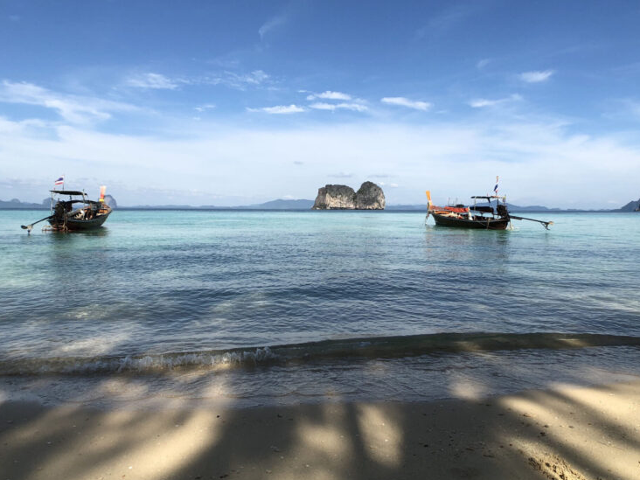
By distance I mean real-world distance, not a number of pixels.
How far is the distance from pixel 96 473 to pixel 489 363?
6.83m

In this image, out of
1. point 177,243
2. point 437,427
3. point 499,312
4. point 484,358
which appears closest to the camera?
point 437,427

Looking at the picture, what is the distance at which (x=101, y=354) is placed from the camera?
8459mm

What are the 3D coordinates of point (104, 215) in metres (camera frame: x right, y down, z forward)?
(-28.63, -3.26, 51.82)

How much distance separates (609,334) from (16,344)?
14.2 m

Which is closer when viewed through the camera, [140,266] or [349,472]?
[349,472]

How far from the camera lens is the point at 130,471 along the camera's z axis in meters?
4.28

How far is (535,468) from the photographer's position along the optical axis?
4.41 meters

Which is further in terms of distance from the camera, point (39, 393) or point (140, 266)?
point (140, 266)

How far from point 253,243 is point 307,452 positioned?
3305 centimetres

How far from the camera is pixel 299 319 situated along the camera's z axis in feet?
37.5

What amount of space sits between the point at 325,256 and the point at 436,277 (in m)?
9.85

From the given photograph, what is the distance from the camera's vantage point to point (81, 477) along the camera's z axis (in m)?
4.17

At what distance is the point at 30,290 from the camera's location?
1520 centimetres

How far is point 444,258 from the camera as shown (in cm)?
2684

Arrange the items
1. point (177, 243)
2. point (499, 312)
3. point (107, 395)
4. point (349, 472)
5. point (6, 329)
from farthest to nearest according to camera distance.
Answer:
point (177, 243) > point (499, 312) > point (6, 329) > point (107, 395) > point (349, 472)

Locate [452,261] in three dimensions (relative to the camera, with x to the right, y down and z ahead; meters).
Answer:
(8.27, 1.35, 24.95)

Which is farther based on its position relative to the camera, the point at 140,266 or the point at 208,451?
the point at 140,266

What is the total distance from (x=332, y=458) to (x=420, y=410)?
6.01 feet

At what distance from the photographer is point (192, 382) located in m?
7.05

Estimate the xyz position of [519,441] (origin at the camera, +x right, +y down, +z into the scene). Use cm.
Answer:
(242, 243, 497)

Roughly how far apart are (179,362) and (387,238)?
128ft

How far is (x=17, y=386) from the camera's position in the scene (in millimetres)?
6826
